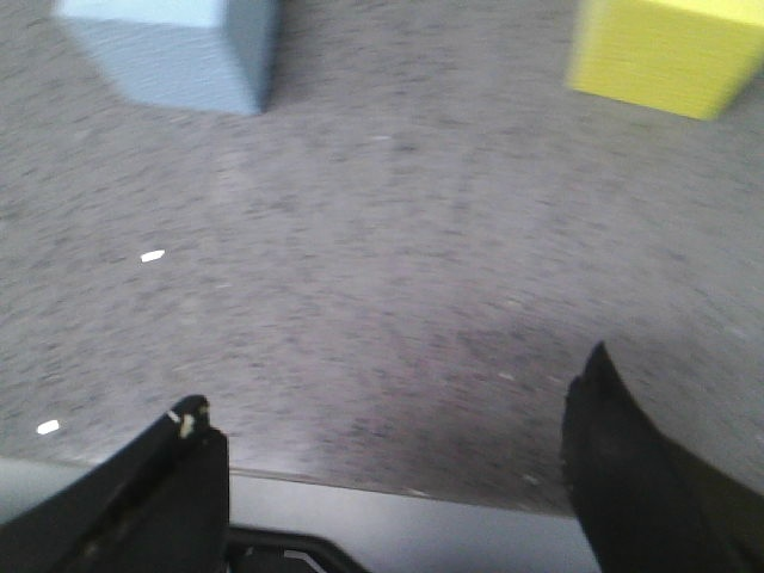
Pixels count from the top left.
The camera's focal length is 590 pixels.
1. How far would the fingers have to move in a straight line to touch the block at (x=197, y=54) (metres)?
0.180
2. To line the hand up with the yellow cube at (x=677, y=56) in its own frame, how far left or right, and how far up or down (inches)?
right: 4.4 and up: 2.7
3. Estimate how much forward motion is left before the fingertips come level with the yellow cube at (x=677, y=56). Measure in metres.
0.150
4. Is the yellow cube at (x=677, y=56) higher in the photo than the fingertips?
yes
